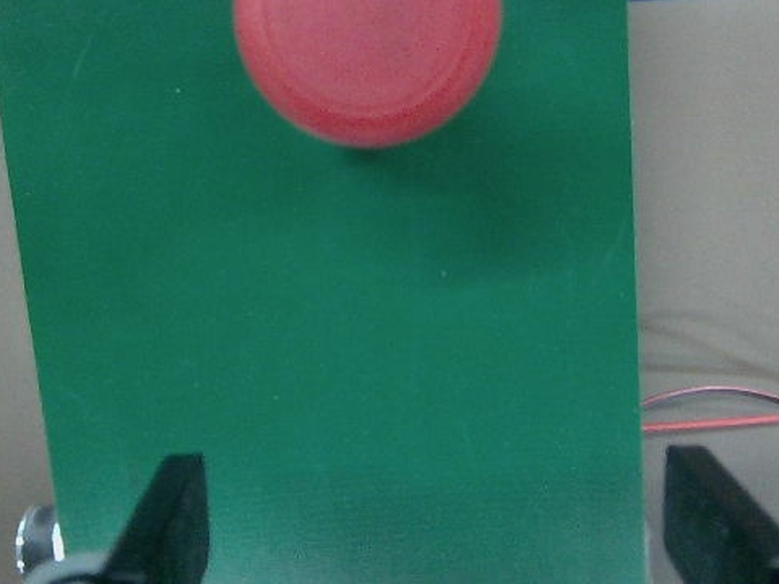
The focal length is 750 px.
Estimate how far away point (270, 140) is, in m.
0.178
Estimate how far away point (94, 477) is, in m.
0.188
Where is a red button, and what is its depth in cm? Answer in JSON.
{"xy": [369, 7], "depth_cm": 13.5}
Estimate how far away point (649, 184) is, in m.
0.254
